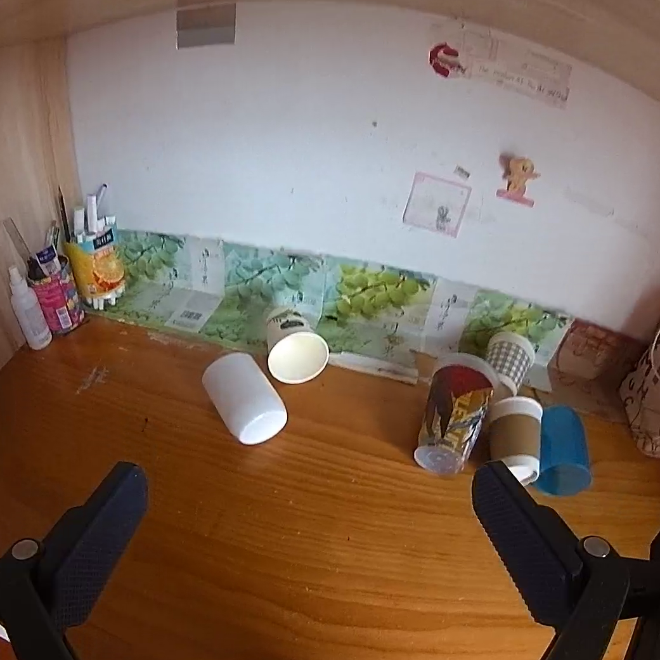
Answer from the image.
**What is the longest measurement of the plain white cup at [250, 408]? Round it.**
About 10 centimeters

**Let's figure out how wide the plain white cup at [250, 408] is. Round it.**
About 6 centimeters

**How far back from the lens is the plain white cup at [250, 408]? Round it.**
About 39 centimeters

